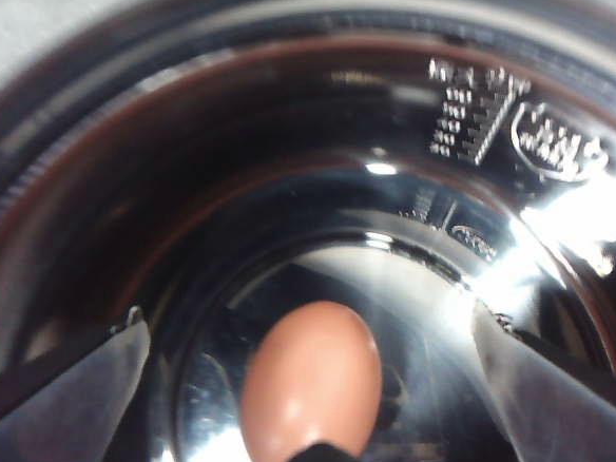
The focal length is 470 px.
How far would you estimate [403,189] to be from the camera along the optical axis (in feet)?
0.56

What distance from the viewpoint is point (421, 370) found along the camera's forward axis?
0.19m

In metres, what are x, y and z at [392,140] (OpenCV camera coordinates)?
(0.028, -0.030, 0.155)

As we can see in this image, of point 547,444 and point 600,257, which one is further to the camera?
point 600,257

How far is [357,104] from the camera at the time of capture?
5.71 inches

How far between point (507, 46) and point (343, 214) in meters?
0.09

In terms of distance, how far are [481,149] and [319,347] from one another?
3.03 inches

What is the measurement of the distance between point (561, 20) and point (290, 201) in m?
0.10

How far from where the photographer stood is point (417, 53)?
12.6cm

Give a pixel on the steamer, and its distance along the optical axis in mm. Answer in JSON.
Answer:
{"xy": [423, 189], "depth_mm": 168}

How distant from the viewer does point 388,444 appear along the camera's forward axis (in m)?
0.18

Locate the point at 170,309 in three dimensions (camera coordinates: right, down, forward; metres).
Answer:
(-0.050, 0.029, 0.174)

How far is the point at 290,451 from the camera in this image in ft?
0.43

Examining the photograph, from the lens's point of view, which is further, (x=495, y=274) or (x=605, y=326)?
(x=495, y=274)

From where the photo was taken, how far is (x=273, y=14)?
0.409 ft

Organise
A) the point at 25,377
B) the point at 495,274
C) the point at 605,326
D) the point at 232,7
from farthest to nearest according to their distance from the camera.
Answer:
the point at 495,274, the point at 605,326, the point at 232,7, the point at 25,377

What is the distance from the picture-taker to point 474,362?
186 mm

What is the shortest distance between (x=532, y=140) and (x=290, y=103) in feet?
0.23
